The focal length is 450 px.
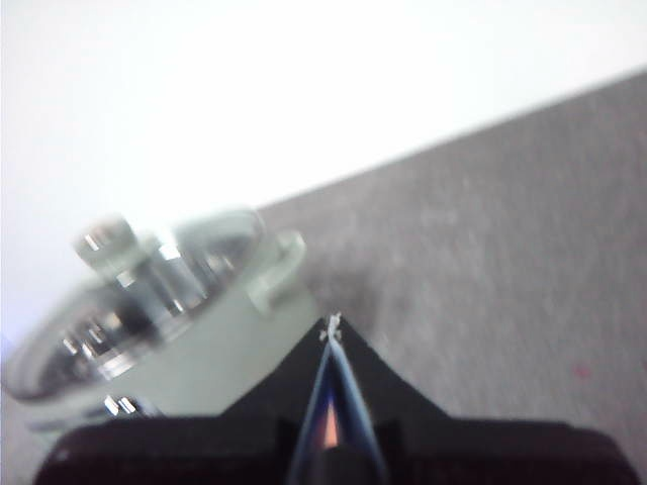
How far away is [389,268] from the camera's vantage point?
0.514 meters

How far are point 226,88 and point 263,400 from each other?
803mm

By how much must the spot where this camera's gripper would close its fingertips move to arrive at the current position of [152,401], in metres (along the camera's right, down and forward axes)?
(-0.117, 0.079, 0.166)

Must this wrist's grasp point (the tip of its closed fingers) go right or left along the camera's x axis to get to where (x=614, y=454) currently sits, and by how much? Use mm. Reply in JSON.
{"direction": "right", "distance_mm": 34}

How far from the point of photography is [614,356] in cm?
29.8

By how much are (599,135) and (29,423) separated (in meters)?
0.636

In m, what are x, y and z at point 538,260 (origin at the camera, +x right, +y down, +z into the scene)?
(0.186, 0.017, 0.412)

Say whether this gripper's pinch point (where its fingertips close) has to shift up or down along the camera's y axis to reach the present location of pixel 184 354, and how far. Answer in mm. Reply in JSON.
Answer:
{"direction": "down", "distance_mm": 50}

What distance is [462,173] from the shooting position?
642 mm

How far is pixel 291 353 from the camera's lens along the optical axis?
10.5 centimetres

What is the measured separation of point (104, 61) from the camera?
0.827m

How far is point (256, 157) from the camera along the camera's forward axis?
2.855 feet

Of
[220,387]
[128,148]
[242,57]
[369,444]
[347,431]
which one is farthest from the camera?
[128,148]

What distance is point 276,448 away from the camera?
0.055 m

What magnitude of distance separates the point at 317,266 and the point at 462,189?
0.215 m

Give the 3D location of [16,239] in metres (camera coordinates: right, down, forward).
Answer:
(-0.772, -0.003, 1.122)

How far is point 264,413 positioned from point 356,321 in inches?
15.02

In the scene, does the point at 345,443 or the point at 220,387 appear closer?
the point at 345,443

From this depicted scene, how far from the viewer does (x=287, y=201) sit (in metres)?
0.883

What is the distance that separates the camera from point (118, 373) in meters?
0.291

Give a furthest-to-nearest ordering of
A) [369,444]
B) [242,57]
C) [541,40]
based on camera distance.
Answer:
[242,57], [541,40], [369,444]

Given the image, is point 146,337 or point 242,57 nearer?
point 146,337

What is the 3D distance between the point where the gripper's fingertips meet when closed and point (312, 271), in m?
0.460

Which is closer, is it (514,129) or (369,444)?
(369,444)

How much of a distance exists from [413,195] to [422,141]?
0.566 ft

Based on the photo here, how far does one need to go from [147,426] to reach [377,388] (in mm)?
46

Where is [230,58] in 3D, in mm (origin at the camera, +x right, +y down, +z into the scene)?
(-171, -311, 777)
